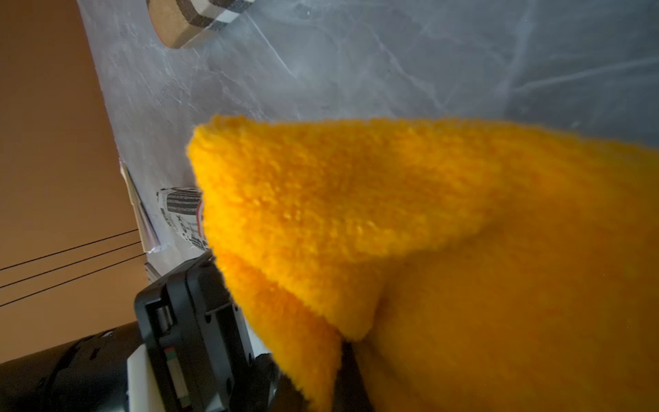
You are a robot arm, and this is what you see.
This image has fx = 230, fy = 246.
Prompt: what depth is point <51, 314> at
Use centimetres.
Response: 55.9 centimetres.

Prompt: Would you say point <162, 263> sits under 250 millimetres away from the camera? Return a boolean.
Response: False

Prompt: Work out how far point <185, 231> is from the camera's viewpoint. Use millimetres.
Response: 251 millimetres.

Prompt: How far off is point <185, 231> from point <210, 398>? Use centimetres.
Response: 16.6 centimetres.

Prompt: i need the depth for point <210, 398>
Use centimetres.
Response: 12.9 centimetres.

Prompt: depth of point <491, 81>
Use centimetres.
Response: 8.6 centimetres.

